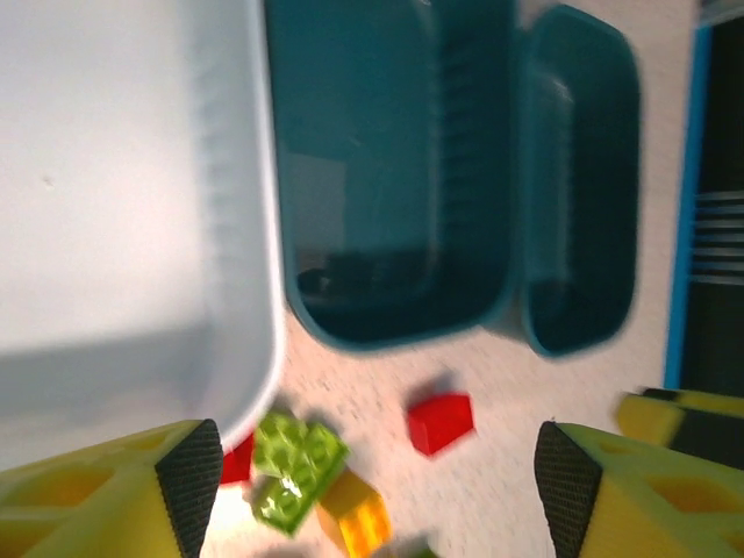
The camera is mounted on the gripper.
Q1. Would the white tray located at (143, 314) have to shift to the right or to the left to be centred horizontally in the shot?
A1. right

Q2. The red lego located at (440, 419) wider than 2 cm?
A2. yes

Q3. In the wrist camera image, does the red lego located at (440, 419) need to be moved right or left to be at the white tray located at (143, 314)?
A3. left

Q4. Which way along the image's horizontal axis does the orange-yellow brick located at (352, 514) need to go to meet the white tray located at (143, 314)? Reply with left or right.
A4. left

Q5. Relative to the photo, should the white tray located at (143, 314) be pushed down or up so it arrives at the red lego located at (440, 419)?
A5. down

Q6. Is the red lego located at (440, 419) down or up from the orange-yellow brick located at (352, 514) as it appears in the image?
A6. up

